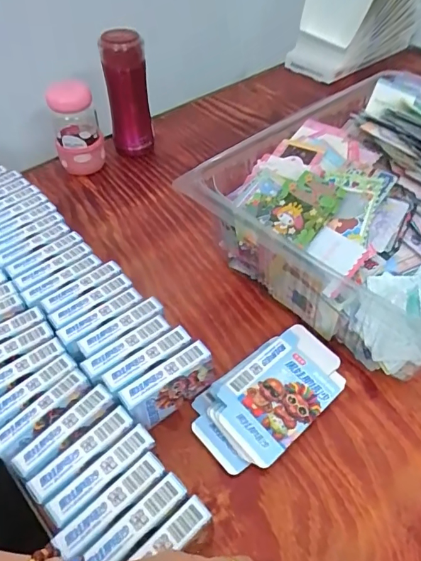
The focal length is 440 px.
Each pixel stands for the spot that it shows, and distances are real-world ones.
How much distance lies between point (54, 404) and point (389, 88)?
65.8cm

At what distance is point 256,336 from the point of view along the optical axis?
1.674 ft

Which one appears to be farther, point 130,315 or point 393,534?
point 130,315

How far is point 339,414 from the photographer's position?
43.9cm

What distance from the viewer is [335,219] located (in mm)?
474

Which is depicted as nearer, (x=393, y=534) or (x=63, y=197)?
(x=393, y=534)

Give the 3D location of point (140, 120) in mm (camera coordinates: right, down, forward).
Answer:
(-127, -291, 797)

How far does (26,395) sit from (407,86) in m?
0.703

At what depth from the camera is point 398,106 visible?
2.153ft

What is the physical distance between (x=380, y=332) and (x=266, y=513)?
0.194m

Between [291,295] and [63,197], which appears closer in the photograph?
[291,295]

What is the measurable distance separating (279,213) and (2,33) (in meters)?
0.339

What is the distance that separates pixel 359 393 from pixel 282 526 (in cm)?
15.5

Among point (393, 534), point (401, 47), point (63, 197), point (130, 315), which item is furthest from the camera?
point (401, 47)

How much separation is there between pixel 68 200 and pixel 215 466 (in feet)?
1.543

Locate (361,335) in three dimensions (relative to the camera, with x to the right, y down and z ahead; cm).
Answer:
(15.4, 5.6, 44.8)

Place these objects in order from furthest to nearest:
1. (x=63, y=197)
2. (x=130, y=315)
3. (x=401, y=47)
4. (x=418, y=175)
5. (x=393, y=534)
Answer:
(x=401, y=47), (x=63, y=197), (x=418, y=175), (x=130, y=315), (x=393, y=534)

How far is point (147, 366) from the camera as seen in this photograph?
40.9 cm

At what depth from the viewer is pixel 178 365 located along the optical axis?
41.0 cm

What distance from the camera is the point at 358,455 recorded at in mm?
414

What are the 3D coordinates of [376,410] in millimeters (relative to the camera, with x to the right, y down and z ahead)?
(169, 132, 445)

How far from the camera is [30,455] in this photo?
13.91 inches

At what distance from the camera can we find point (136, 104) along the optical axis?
758 millimetres
